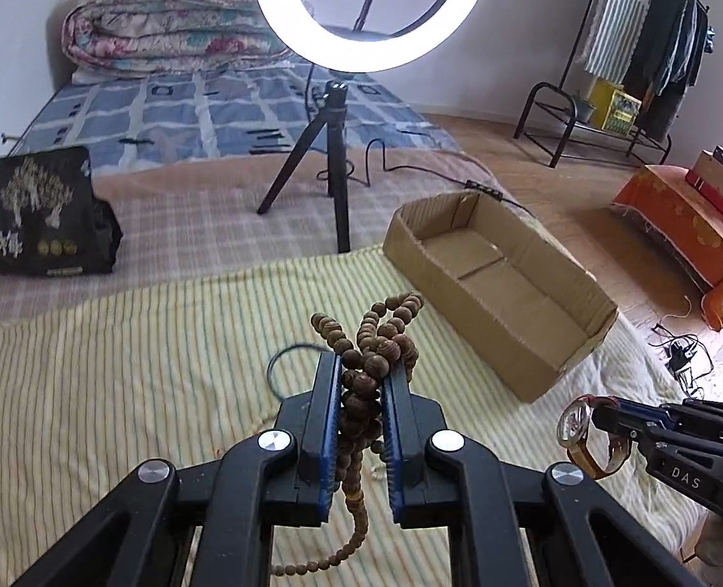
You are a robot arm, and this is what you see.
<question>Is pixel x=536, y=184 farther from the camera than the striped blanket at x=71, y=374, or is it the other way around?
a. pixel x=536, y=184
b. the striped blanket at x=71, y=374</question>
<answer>a</answer>
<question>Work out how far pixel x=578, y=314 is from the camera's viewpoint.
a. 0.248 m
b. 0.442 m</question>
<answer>b</answer>
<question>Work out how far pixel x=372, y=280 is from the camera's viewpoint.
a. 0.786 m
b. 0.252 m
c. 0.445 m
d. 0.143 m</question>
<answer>c</answer>
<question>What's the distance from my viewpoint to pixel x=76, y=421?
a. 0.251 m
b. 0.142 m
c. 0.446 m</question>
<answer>a</answer>
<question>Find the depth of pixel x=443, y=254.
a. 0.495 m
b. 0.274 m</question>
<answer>a</answer>
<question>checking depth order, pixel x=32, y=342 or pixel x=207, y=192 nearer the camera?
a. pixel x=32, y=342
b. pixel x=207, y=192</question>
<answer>a</answer>
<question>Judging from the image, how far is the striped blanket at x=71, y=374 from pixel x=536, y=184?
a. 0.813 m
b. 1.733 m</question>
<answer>b</answer>
